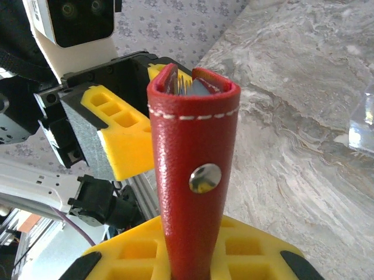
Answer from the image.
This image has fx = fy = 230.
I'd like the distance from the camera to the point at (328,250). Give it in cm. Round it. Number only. 26
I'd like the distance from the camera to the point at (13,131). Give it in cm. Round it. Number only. 23
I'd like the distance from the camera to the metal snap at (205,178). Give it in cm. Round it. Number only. 4
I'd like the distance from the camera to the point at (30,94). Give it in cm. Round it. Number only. 22
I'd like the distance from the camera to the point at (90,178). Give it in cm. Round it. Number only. 46
